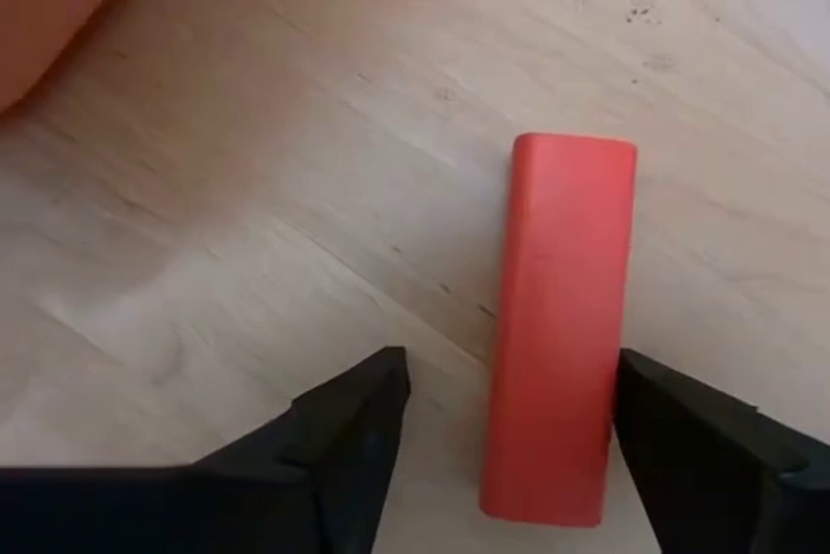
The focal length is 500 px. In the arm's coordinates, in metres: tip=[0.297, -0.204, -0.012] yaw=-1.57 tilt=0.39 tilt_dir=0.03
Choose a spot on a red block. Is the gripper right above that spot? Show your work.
Red block: at (561, 323)
Where the gripper would land: (510, 363)
Offset right in the picture ≈ 0.008 m
Offset up in the picture ≈ 0.010 m
Picture right, in the arm's axes = (cos(yaw), sin(yaw)) = (cos(-1.57), sin(-1.57)) = (0.001, -1.000)
Picture up, in the arm's axes = (-sin(yaw), cos(yaw)) = (1.000, 0.001)
Move = offset right * picture right + offset up * picture up = 0.008 * (0.001, -1.000) + 0.010 * (1.000, 0.001) = (0.010, -0.008) m
Target = tip + move = (0.297, -0.204) + (0.010, -0.008) = (0.307, -0.212) m
Distance to move = sqrt(0.010^2 + (-0.008)^2) = 0.013 m
Lined up (within 0.02 m)? 0.013 < 0.02, so yes
